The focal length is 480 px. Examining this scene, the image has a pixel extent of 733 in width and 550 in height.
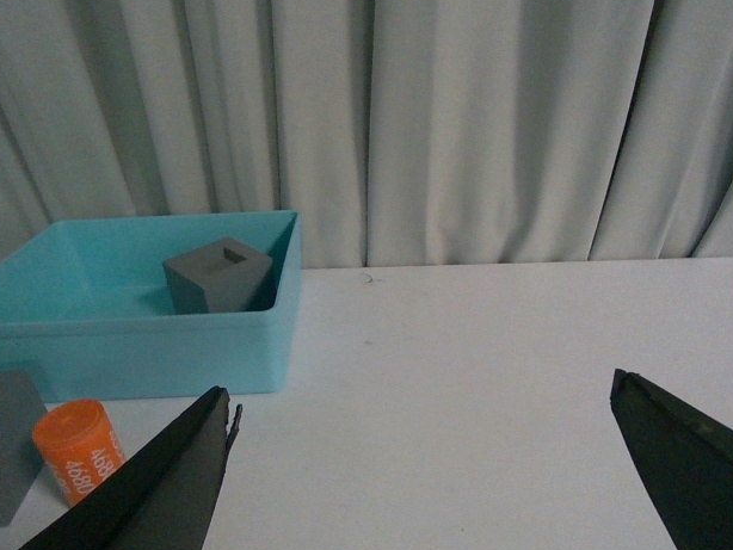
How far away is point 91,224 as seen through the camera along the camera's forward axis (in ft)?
2.022

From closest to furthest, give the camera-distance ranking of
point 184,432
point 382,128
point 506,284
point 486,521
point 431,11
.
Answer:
1. point 184,432
2. point 486,521
3. point 431,11
4. point 382,128
5. point 506,284

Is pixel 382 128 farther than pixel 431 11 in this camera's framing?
Yes

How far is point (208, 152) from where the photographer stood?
60.9 centimetres

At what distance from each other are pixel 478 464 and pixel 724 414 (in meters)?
0.244

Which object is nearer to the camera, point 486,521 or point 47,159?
point 486,521

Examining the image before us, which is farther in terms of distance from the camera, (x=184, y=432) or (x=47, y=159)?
(x=47, y=159)

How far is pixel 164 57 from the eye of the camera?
0.531m

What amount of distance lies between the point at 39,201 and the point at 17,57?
191 millimetres

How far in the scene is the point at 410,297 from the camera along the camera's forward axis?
62.6 centimetres

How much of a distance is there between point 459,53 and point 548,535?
48.1 centimetres

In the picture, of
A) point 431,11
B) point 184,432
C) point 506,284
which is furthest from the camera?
point 506,284

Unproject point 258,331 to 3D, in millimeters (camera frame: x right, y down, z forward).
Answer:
(-96, 50, 421)

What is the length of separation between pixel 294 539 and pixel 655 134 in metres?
0.596

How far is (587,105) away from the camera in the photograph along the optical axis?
0.564 metres

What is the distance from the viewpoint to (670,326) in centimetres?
55.5

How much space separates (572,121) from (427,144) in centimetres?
17.5

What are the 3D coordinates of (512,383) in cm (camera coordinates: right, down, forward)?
(14.8, 11.0, 48.0)

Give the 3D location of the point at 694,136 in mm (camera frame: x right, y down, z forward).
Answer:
(400, -169, 580)

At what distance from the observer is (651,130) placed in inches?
22.74

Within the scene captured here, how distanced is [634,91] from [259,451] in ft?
1.912

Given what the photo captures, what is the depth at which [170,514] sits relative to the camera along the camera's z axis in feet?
0.243

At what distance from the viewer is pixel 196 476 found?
0.269ft
